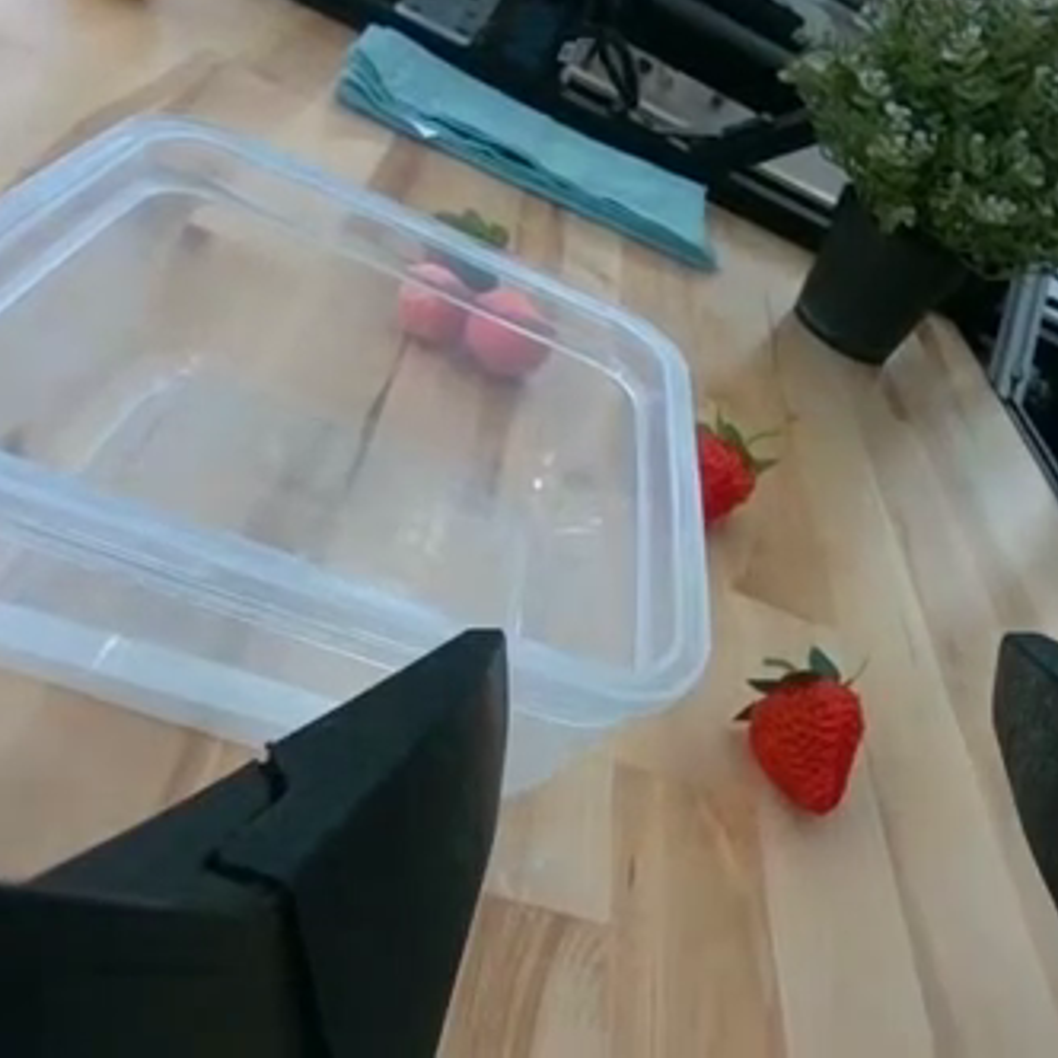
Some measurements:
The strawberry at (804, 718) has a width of 35mm.
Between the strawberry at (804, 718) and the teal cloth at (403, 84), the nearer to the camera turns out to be the strawberry.
